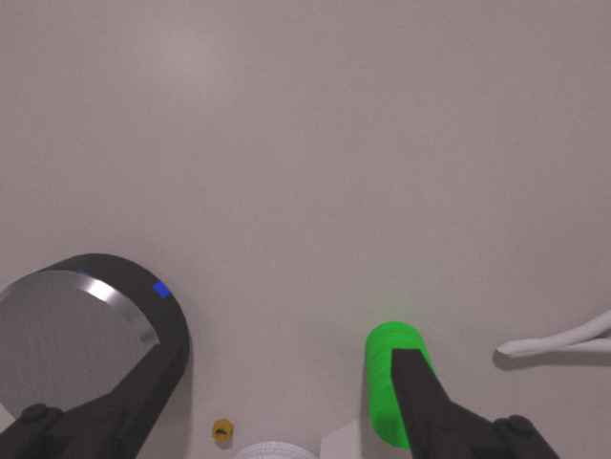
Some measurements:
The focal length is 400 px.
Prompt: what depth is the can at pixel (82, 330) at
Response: 6.4 inches

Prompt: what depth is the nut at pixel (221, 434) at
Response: 8.1 inches

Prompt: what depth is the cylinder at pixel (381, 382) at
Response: 5.7 inches

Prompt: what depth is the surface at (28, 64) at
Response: 7.0 inches

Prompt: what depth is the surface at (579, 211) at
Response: 6.5 inches

